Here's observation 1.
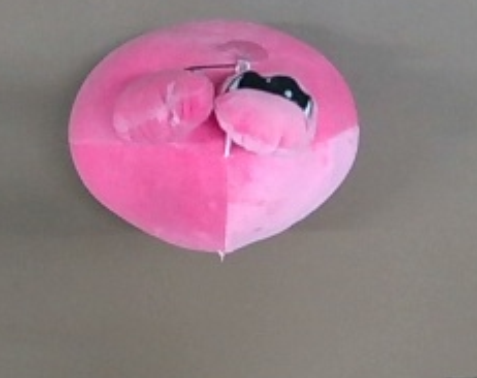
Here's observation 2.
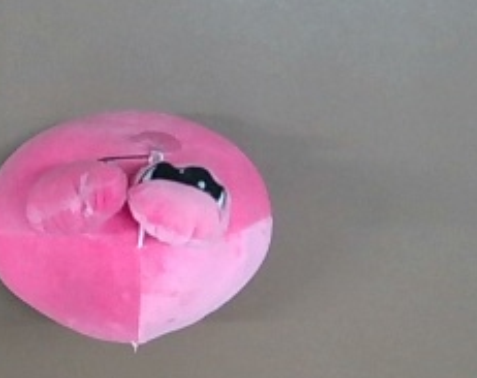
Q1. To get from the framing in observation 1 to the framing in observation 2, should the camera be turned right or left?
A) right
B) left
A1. A)

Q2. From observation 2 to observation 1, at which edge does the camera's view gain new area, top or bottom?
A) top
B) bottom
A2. B)

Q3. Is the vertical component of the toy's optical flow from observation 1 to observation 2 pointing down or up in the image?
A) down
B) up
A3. A)

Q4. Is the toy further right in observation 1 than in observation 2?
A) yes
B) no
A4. A)

